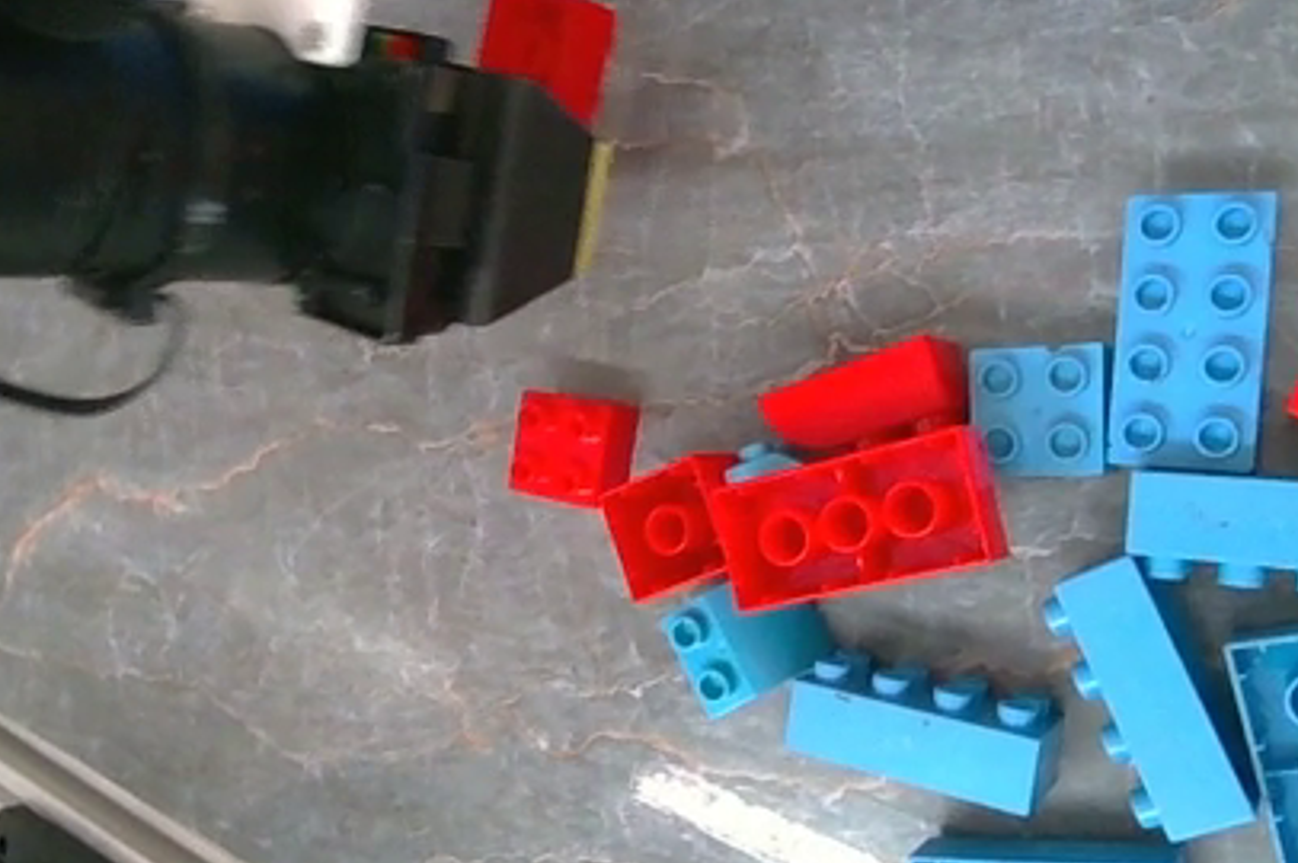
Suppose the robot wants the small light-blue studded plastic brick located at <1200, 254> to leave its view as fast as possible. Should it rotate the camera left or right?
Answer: left
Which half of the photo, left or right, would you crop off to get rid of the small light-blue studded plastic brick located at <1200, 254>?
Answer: right
